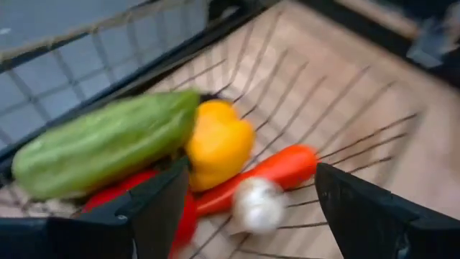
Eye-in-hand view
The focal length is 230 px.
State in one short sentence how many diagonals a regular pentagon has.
A regular pentagon has five diagonals.
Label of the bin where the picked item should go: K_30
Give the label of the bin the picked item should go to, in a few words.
Bin K_30
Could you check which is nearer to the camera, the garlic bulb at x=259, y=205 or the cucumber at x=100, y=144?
The cucumber.
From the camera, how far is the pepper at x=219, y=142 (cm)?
~21.0 cm.
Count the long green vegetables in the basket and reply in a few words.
Just one
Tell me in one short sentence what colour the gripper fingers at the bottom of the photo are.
The gripper fingers are black.
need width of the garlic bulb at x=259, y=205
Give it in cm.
~4.6 cm.
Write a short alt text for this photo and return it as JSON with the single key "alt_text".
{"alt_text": "A blurry close-up of colourful produce in a wire basket, with dark gripper fingers at the bottom edge."}
